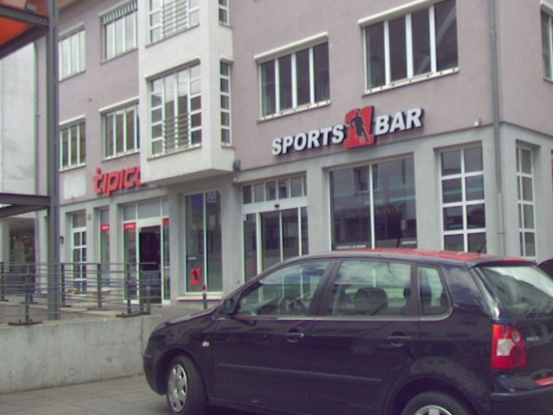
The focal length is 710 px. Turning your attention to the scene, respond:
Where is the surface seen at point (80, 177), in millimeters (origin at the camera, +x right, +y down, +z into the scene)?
(-6268, -913, 23424)

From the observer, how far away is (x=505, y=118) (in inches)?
503

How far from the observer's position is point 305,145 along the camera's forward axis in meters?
16.1

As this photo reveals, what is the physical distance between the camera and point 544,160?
1385 cm

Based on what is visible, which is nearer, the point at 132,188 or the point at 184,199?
the point at 184,199

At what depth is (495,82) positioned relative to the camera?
501 inches

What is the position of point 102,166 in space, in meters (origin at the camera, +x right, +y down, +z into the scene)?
(-5.34, -1.22, 22.44)

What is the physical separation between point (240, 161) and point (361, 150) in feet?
12.6

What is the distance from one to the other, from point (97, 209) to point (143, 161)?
3949 millimetres

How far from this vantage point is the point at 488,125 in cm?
1297

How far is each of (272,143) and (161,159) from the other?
359 centimetres

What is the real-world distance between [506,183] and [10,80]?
21.6 meters

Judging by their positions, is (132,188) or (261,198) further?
(132,188)

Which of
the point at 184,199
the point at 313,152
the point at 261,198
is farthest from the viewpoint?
the point at 184,199

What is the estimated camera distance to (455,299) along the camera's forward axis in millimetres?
4552

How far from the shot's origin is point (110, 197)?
22.0m

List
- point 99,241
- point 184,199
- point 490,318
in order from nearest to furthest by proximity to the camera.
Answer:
point 490,318 < point 184,199 < point 99,241

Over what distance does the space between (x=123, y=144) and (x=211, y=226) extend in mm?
3841

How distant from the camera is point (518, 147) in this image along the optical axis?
13.4 meters

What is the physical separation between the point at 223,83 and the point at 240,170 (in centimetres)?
228

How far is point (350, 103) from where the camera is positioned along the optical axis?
1539cm

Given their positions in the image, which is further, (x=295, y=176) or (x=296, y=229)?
(x=296, y=229)

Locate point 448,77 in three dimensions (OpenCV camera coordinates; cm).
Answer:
(334, -245, 1365)
